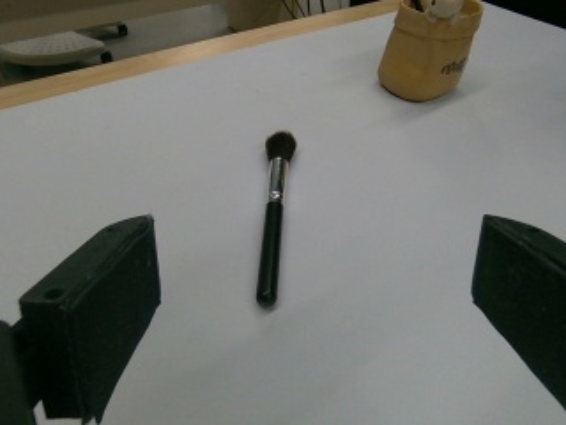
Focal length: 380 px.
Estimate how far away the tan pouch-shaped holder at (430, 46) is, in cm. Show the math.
Real size ≈ 7.3 cm
Opposite edges: (391, 33), (467, 58)
Size in pixels = √((467 - 391)² + (58 - 33)²) = 80 px
Depth = focal length × real size / size in pixels = 380 × 7.3 / 80 = 34.7 cm
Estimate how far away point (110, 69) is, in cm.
45.6
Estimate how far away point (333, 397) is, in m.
0.177
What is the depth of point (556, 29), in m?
0.516
